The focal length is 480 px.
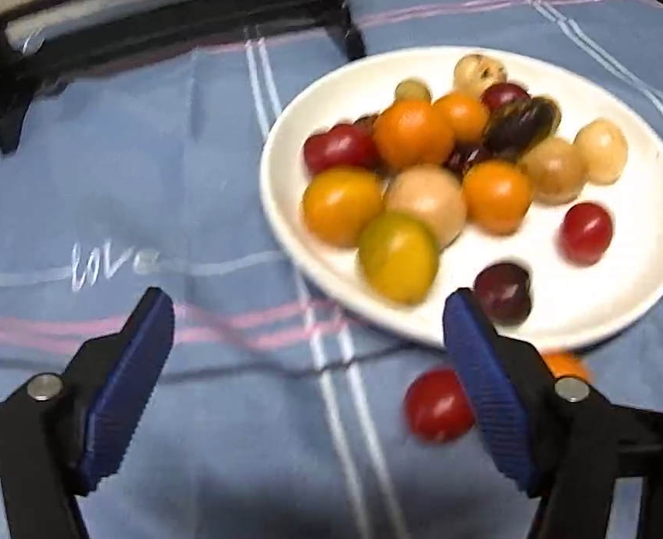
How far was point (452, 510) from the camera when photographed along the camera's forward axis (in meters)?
0.171

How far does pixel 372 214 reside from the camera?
9.00 inches

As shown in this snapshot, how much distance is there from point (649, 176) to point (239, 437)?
0.896 feet

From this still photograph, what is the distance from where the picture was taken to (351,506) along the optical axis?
17.5 centimetres

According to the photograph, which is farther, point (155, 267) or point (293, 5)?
point (293, 5)

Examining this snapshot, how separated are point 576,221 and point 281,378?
0.538ft

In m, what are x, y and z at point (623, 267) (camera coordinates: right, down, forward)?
(0.156, 0.007, 0.222)

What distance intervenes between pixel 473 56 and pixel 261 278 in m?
0.214

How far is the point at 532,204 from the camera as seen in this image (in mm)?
260

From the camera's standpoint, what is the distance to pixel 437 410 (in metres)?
0.177

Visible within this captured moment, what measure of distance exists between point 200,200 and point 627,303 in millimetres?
248

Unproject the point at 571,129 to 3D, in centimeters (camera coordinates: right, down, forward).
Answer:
(17.1, -9.0, 29.5)

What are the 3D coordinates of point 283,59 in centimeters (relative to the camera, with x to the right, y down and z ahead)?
(-4.4, -19.2, 40.6)

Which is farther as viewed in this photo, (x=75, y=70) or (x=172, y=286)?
(x=75, y=70)

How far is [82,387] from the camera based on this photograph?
78 mm

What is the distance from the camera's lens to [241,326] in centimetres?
22.9

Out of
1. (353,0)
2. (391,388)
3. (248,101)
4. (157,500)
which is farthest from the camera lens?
(353,0)

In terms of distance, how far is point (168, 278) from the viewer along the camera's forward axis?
0.791ft

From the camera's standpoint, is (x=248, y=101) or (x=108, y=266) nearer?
(x=108, y=266)

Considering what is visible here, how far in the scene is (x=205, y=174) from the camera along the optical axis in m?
0.301

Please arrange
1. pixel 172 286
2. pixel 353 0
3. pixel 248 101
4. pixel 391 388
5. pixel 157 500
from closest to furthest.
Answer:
pixel 157 500
pixel 391 388
pixel 172 286
pixel 248 101
pixel 353 0

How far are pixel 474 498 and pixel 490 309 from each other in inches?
3.23

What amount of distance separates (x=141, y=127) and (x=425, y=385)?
0.288 metres
